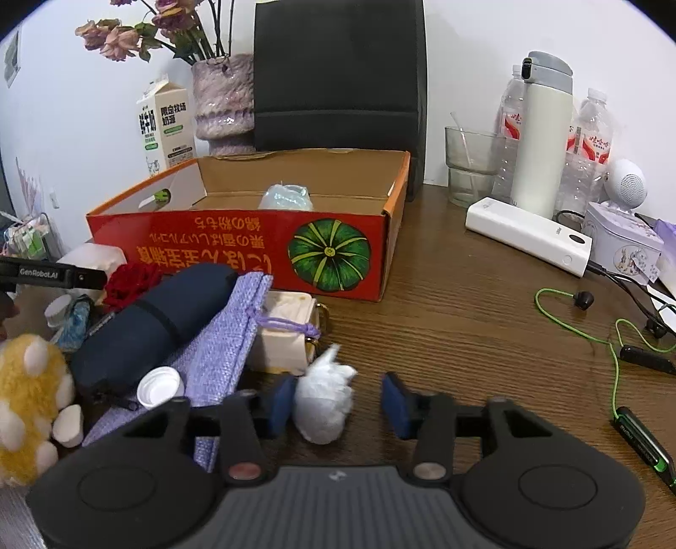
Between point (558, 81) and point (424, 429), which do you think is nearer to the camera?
point (424, 429)

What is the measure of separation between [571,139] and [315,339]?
47.4 centimetres

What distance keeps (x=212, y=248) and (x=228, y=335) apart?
115mm

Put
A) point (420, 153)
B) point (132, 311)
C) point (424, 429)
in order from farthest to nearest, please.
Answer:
point (420, 153) > point (132, 311) > point (424, 429)

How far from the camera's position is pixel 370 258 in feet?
0.699

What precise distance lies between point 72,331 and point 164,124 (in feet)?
1.292

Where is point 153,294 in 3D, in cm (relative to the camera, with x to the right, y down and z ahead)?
(-13.2, -0.7, 19.4)

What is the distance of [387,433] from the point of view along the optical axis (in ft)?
0.494

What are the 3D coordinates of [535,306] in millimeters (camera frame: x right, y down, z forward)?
(163, 2, 226)

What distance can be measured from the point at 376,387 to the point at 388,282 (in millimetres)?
106

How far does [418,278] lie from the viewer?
0.259 metres

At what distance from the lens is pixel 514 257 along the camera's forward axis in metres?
0.287

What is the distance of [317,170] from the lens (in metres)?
0.402

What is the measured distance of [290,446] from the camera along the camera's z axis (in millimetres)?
145

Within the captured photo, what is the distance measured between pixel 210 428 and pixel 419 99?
1.337 ft

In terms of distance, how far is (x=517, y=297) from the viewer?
0.235 meters

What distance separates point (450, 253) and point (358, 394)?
187 mm

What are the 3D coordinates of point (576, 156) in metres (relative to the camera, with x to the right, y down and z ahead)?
(0.359, -0.225, 0.335)

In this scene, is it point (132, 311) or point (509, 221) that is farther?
point (509, 221)

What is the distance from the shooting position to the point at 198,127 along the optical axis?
17.21 inches

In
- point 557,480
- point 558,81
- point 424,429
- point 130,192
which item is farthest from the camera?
point 130,192

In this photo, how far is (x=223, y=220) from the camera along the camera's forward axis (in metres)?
0.217

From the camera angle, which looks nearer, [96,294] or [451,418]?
[451,418]
